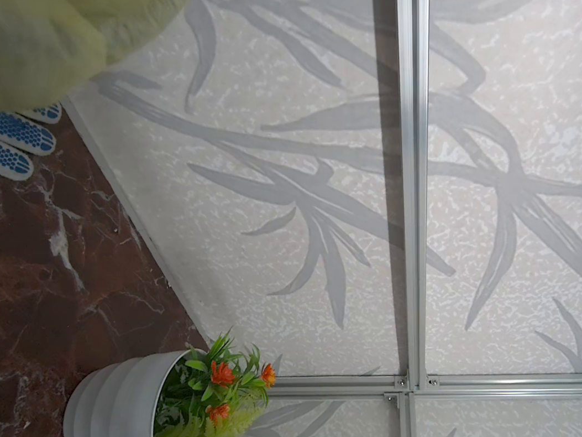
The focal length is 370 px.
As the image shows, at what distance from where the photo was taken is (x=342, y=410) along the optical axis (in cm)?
71.8

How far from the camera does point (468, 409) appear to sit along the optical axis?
64.1 cm

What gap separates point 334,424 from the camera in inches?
27.57

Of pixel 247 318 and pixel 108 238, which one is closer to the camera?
pixel 108 238

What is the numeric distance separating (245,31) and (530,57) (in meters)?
0.299

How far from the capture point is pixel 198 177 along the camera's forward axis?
0.542 meters

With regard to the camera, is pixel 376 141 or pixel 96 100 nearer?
pixel 376 141

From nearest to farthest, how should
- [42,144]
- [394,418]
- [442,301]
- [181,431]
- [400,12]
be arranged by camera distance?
[400,12], [181,431], [42,144], [442,301], [394,418]

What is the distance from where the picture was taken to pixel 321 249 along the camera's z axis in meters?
0.573

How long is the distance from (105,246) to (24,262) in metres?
0.098

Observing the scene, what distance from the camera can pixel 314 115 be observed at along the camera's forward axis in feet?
1.505

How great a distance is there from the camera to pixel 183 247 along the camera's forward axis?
62.1 cm

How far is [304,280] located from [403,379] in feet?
0.983

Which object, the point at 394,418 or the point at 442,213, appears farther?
the point at 394,418

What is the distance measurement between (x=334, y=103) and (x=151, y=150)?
24.5 cm

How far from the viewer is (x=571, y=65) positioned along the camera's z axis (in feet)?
1.169

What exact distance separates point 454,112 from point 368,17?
13.4 centimetres

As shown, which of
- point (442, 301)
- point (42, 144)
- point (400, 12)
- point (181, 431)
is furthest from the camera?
point (442, 301)

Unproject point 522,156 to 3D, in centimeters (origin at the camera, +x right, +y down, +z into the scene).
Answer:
(28.4, -7.3, 41.9)

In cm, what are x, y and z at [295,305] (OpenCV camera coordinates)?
(1.4, 14.4, 65.4)

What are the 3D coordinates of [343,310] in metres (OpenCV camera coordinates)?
(0.096, 0.151, 0.639)

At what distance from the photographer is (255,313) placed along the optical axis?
0.687m

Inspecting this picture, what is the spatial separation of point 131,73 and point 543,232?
549mm
